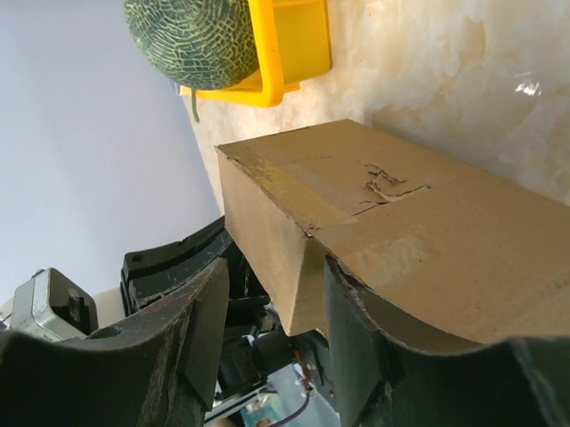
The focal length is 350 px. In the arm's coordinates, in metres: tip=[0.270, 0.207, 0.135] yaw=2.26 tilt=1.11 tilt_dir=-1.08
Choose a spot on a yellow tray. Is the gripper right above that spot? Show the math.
Yellow tray: at (289, 27)
Where the gripper would land: (289, 258)
Offset right in the image ≈ -0.139 m
Offset up in the image ≈ 0.060 m
Image right, in the arm's axes = (cos(yaw), sin(yaw)) = (cos(2.26), sin(2.26)) = (-0.636, 0.772)
Image up, in the arm's axes = (-sin(yaw), cos(yaw)) = (-0.772, -0.636)
Move = offset right × image right + offset up × image up = -0.139 × (-0.636, 0.772) + 0.060 × (-0.772, -0.636) = (0.042, -0.145) m
New position = tip + move = (0.270, 0.207) + (0.042, -0.145) = (0.312, 0.062) m
Distance to move = √(0.042² + (-0.145)²) = 0.151 m
Lined up (within 0.02 m)? 0.151 ≥ 0.02, so no
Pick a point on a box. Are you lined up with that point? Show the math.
Box: at (464, 248)
Where the gripper would land: (289, 258)
Offset right in the image ≈ 0.040 m
Offset up in the image ≈ 0.017 m
Image right, in the arm's axes = (cos(yaw), sin(yaw)) = (cos(2.26), sin(2.26)) = (-0.636, 0.772)
Image up, in the arm's axes = (-sin(yaw), cos(yaw)) = (-0.772, -0.636)
Move = offset right × image right + offset up × image up = 0.040 × (-0.636, 0.772) + 0.017 × (-0.772, -0.636) = (-0.039, 0.020) m
New position = tip + move = (0.270, 0.207) + (-0.039, 0.020) = (0.231, 0.227) m
Distance to move = √((-0.039)² + 0.020²) = 0.044 m
Lined up (within 0.02 m)? 0.044 ≥ 0.02, so no
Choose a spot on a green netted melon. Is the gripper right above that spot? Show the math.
Green netted melon: at (199, 42)
Where the gripper would land: (289, 258)
Offset right in the image ≈ -0.178 m
Offset up in the image ≈ 0.047 m
Image right, in the arm's axes = (cos(yaw), sin(yaw)) = (cos(2.26), sin(2.26)) = (-0.636, 0.772)
Image up, in the arm's axes = (-sin(yaw), cos(yaw)) = (-0.772, -0.636)
Move = offset right × image right + offset up × image up = -0.178 × (-0.636, 0.772) + 0.047 × (-0.772, -0.636) = (0.077, -0.167) m
New position = tip + move = (0.270, 0.207) + (0.077, -0.167) = (0.347, 0.040) m
Distance to move = √(0.077² + (-0.167)²) = 0.184 m
Lined up (within 0.02 m)? 0.184 ≥ 0.02, so no
